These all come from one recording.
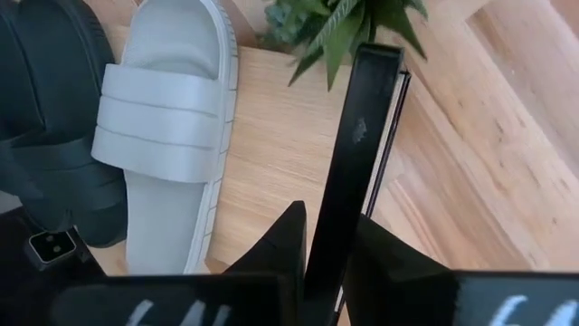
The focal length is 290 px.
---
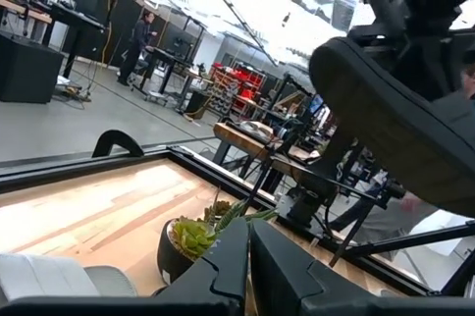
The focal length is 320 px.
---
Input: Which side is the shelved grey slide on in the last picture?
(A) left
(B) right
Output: (A) left
